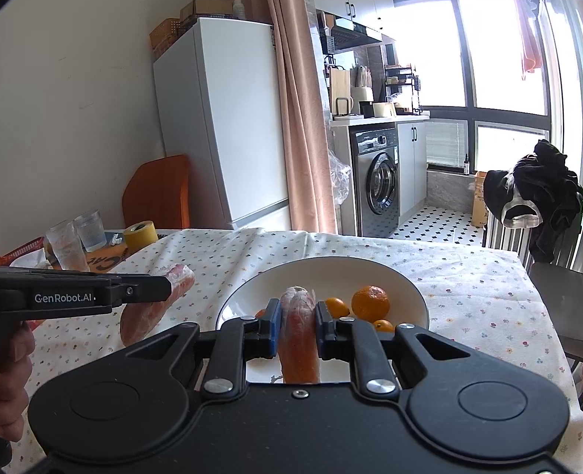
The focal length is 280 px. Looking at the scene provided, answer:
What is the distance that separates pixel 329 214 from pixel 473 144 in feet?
5.97

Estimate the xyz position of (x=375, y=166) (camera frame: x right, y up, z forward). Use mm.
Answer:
(541, 456, 1692)

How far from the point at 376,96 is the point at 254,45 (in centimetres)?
187.9

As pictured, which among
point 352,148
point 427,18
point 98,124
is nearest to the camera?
point 98,124

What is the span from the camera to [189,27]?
874mm

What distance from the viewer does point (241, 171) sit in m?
1.08

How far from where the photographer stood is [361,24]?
156.3 centimetres

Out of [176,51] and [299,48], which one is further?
[299,48]

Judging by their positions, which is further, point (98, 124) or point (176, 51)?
point (98, 124)

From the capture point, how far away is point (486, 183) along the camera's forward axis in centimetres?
87.8

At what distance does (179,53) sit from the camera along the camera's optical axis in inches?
36.06

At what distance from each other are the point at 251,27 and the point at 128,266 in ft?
3.50

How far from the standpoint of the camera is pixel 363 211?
1733mm

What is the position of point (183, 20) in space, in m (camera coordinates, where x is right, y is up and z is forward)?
(-0.494, 0.967, 0.884)

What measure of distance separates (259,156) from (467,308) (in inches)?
40.08

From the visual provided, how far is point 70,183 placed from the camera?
985mm

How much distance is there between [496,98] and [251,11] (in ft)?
6.96

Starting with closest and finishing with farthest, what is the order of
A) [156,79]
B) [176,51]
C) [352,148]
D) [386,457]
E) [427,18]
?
[386,457]
[176,51]
[156,79]
[352,148]
[427,18]

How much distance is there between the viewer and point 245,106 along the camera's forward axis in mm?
1024

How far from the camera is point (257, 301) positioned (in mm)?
311

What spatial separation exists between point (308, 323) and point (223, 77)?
1.07 meters

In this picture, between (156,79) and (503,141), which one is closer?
(156,79)

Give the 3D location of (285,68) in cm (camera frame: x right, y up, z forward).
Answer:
(-3.0, 75.6, 107.7)
